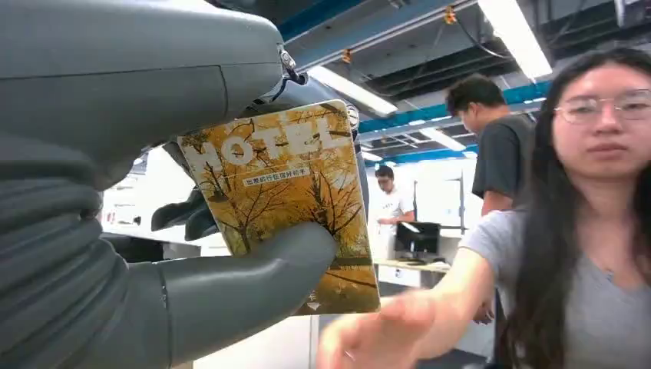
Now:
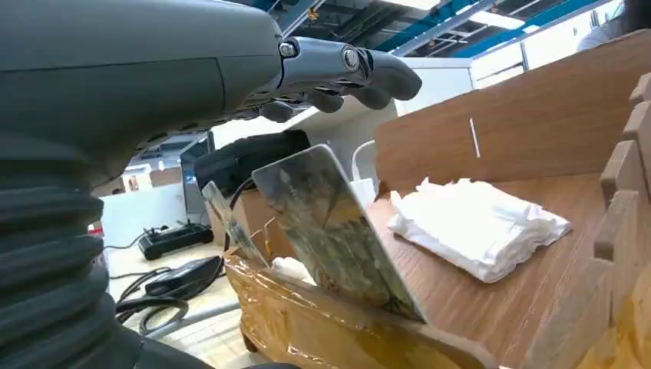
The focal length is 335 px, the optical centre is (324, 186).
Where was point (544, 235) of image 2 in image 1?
out of view
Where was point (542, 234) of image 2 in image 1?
out of view
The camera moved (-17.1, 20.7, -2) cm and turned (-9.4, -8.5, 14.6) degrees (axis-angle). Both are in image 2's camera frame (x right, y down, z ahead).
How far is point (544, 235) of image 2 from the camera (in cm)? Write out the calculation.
Same point in image 1: out of view, so can't triangulate
Depth ~ 13.5 cm
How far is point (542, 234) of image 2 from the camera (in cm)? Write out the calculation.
Same point in image 1: out of view, so can't triangulate
Depth ~ 13.5 cm
